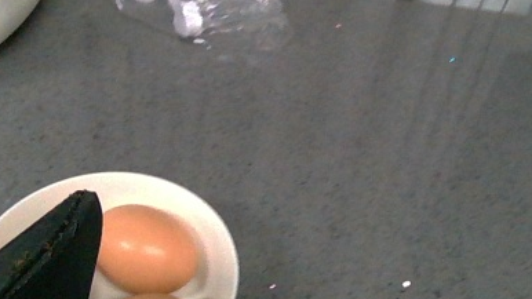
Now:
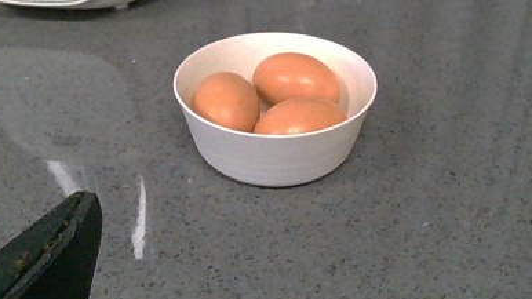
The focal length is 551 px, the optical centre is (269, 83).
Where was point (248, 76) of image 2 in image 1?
hidden
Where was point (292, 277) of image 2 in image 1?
out of view
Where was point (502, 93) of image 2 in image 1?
[393, 235]
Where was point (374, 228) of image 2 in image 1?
out of view
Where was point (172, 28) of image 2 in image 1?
[12, 108]
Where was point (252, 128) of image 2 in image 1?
out of view
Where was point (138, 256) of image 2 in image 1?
out of view
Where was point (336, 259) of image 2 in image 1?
out of view
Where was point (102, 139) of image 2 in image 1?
out of view
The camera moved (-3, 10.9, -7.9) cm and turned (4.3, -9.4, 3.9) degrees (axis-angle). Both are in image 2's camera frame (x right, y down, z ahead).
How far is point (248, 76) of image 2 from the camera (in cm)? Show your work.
Match in image 1: hidden, so can't triangulate
Depth: about 37.0 cm
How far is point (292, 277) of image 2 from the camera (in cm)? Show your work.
Match in image 1: out of view, so can't triangulate
Depth: about 26.0 cm
